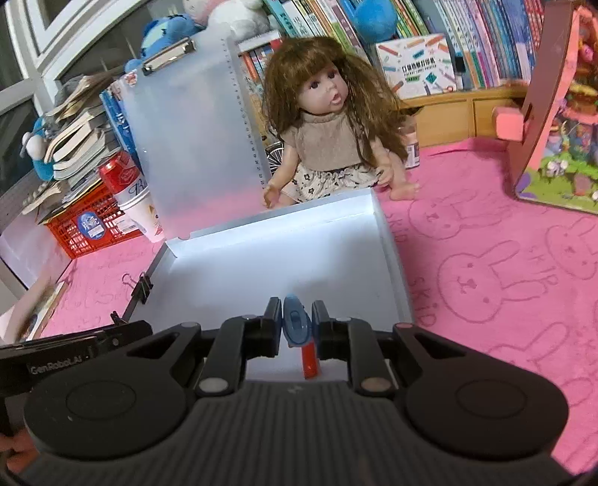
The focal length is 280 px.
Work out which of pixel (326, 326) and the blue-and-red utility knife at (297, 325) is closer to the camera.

Pixel (326, 326).

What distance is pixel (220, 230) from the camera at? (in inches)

14.0 inches.

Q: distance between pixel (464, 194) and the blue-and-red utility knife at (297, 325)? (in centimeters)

28.2 centimeters.

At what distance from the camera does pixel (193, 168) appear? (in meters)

0.407 meters.

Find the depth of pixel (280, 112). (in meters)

0.327 meters.

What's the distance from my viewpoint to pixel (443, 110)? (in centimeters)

35.3 centimeters.

